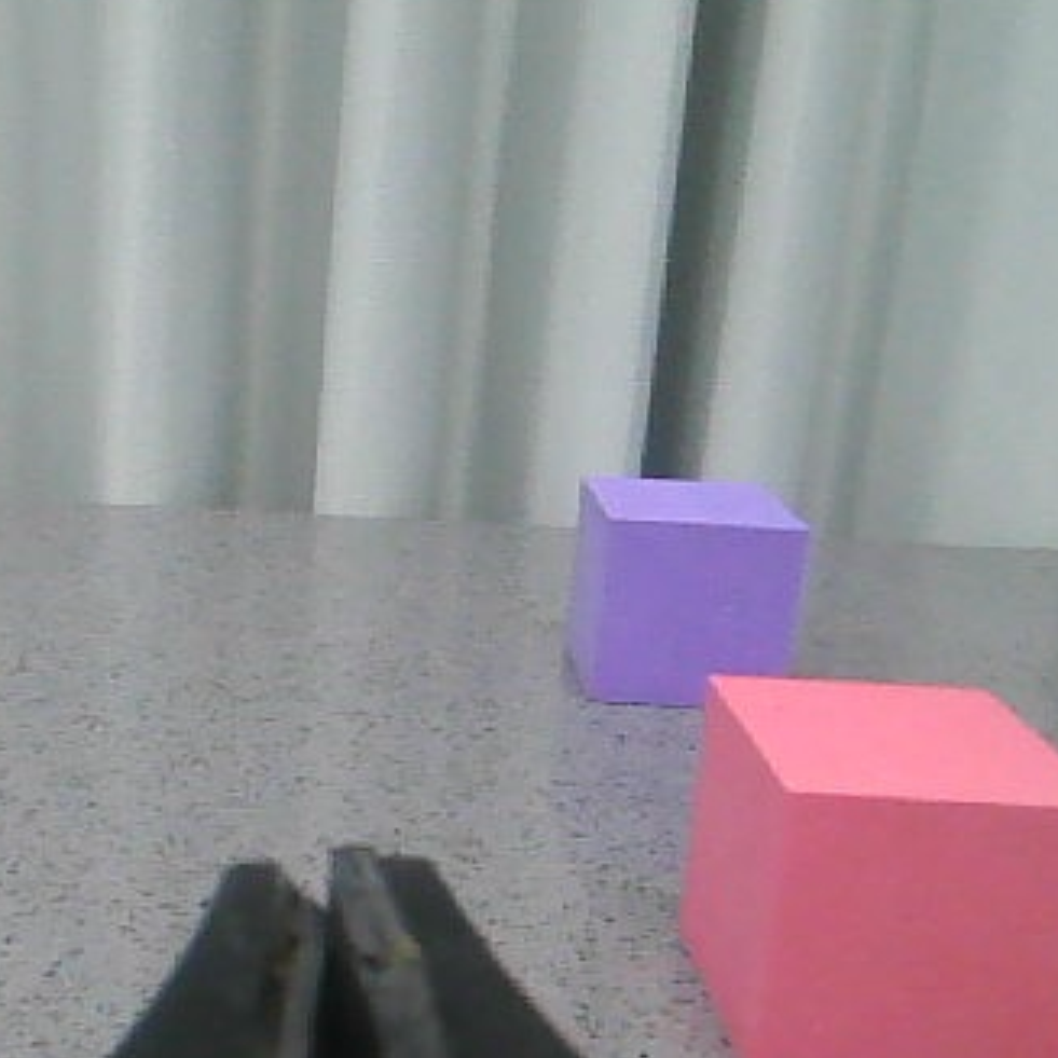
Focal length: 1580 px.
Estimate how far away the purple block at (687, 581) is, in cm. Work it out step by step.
Real size ≈ 7.3 cm
Opposite edges: (679, 702), (695, 483)
Apparent size = sqrt((695 - 679)^2 + (702 - 483)^2) = 220 px
Distance from the camera = focal length * real size / apparent size = 1580 * 7.3 / 220 = 52.4 cm
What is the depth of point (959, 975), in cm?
29.5
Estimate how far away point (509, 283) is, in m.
0.71
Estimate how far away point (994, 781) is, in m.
0.29
